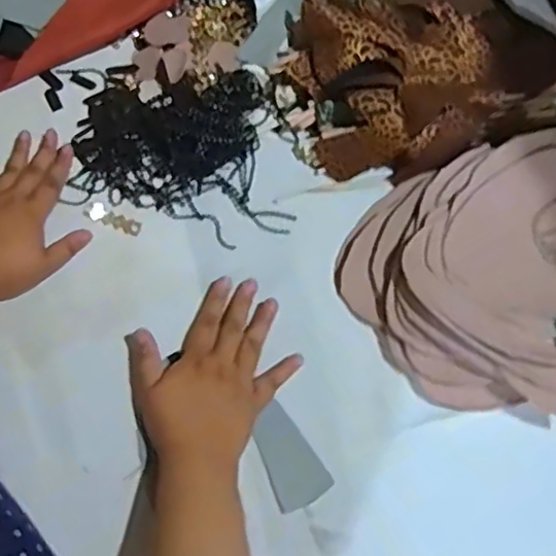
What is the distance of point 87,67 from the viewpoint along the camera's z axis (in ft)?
2.13

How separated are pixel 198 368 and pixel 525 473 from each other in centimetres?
30.3

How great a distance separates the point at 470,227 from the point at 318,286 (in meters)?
0.15

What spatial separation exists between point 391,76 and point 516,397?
0.31 m

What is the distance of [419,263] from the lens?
0.62 meters

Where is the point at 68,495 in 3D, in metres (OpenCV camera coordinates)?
(-0.182, 0.184, 0.564)

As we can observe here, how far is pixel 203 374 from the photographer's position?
58.5 cm

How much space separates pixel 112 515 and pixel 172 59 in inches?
17.25

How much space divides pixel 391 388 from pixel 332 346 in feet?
0.21

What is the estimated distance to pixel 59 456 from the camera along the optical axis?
0.57 m

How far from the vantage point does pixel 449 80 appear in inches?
24.59

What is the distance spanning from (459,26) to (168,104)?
296 millimetres

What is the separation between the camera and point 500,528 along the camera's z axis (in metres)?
0.64

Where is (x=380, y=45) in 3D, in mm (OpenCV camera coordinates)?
(100, -228, 625)

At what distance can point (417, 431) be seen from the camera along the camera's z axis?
63.4 cm

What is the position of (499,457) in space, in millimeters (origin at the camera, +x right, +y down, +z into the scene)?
(191, 153, 646)

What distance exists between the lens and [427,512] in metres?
0.63

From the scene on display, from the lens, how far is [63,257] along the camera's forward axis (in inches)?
23.45
